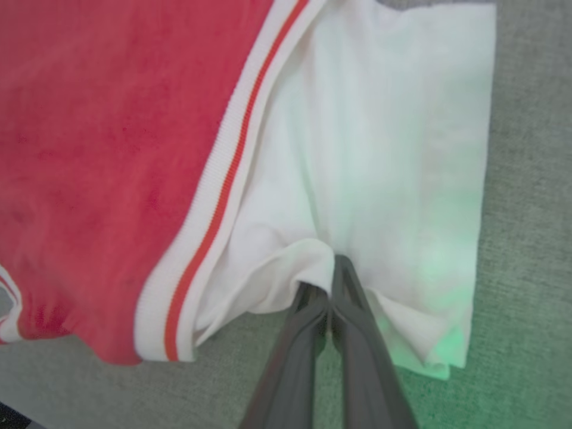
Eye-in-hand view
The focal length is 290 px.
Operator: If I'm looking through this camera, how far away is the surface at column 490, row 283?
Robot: 8.8 centimetres.
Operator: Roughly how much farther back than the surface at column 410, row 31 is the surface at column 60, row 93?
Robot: 4.2 centimetres.
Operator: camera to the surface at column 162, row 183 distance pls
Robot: 11.8 centimetres.
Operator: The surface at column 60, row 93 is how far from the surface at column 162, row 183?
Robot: 6.6 centimetres.
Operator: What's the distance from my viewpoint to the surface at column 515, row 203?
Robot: 8.7 centimetres.
